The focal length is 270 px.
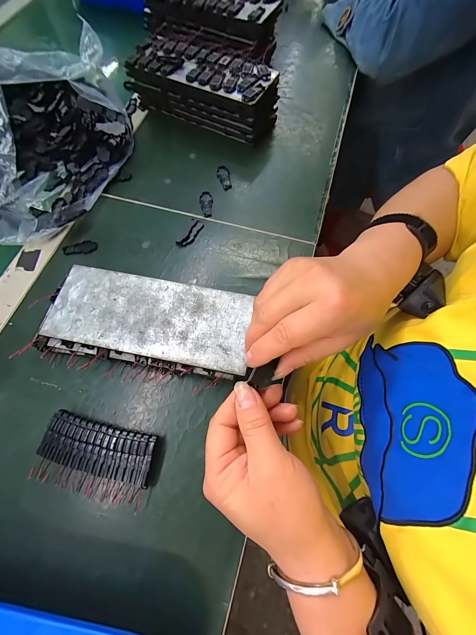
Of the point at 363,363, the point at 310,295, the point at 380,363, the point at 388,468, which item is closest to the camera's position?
the point at 310,295

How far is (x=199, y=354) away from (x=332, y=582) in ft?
0.572

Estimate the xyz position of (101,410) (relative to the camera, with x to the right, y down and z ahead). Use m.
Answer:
(-0.128, 0.087, 0.256)

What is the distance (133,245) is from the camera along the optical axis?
33.0cm

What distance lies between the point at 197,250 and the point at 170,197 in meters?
0.095

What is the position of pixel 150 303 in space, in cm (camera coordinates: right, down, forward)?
(-8.6, -1.3, 26.8)

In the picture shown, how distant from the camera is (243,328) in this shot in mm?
257

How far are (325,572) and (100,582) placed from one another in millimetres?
171

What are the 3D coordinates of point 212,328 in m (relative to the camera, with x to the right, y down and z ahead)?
(-0.024, 0.010, 0.258)

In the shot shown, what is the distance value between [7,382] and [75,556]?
166mm

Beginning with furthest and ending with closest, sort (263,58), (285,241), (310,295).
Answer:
(263,58) > (285,241) > (310,295)

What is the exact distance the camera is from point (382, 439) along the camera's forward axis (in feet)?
0.701

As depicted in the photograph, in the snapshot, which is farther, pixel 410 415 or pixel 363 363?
pixel 363 363

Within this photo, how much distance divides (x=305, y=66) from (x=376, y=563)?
26.31 inches

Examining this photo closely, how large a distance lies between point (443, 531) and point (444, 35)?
2.031 ft

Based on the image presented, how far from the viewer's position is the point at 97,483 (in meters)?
0.226

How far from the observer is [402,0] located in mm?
382

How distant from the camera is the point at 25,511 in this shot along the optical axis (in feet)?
0.737

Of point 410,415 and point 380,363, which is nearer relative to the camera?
point 410,415

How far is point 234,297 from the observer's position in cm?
27.0

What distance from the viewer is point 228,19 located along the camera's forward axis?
0.399 metres

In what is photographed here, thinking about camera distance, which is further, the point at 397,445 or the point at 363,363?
the point at 363,363

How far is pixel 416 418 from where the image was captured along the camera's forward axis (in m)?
0.200
